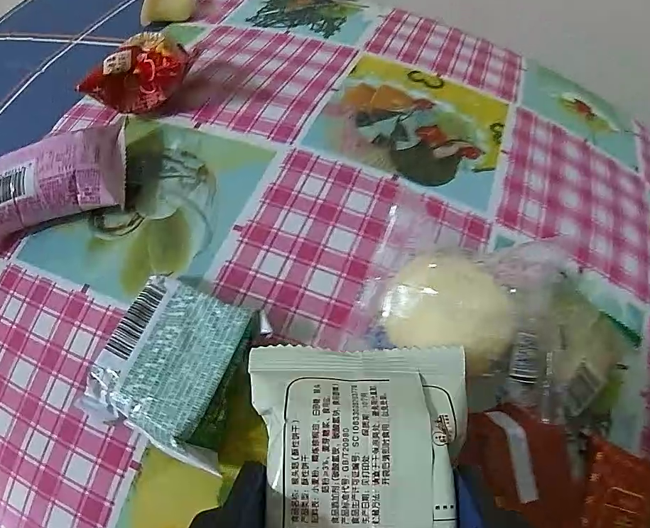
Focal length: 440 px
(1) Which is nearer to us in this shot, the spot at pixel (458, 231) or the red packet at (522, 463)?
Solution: the red packet at (522, 463)
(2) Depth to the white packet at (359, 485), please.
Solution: around 9.3 centimetres
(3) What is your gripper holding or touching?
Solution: A whitish packet with printed text
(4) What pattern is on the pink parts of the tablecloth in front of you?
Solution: The pink parts have a pink and white checked pattern.
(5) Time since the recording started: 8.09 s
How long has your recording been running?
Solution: 8.09 s
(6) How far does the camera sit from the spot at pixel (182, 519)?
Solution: around 14.9 centimetres
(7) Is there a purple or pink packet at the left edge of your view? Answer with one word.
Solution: Yes
